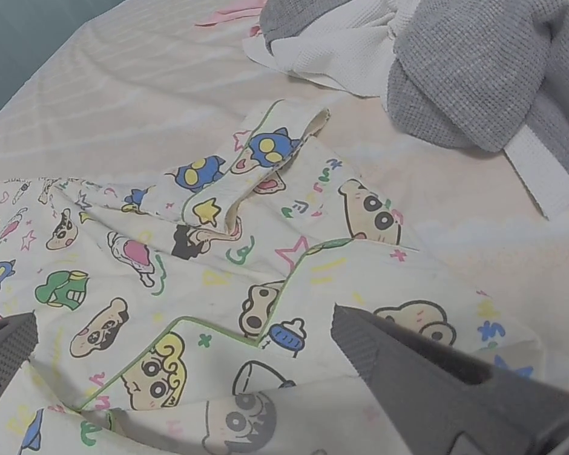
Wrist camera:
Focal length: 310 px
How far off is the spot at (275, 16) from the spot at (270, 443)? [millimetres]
Looks like 360 mm.
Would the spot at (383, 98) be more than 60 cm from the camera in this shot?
No.
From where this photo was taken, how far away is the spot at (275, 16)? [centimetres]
The camera is 29.5 cm from the spot at (275, 16).
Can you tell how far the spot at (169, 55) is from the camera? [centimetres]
It's 43.1 cm away.
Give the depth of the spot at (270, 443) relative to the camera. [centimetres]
Roughly 14.5 cm.
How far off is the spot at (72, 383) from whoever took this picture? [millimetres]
Roughly 165 mm.
